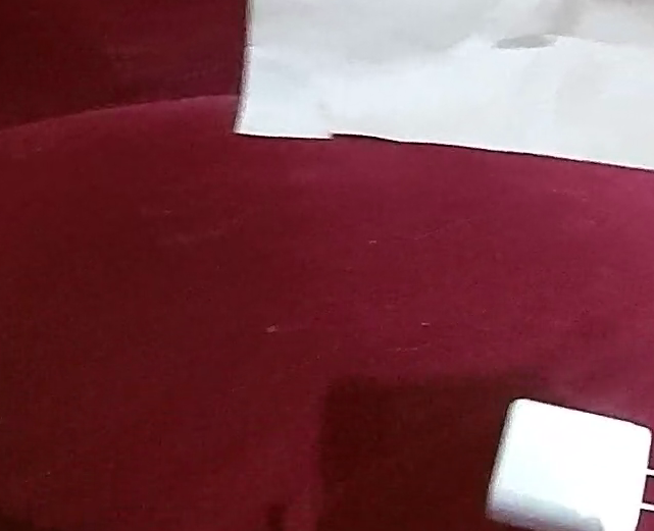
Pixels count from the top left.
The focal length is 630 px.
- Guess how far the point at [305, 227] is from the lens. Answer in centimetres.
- 31.1 centimetres
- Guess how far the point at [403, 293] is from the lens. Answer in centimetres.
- 27.5 centimetres
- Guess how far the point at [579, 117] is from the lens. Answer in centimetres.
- 31.8 centimetres
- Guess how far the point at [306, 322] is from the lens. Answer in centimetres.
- 27.5 centimetres
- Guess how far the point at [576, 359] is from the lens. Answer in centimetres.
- 23.9 centimetres
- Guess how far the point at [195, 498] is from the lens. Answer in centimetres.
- 23.3 centimetres
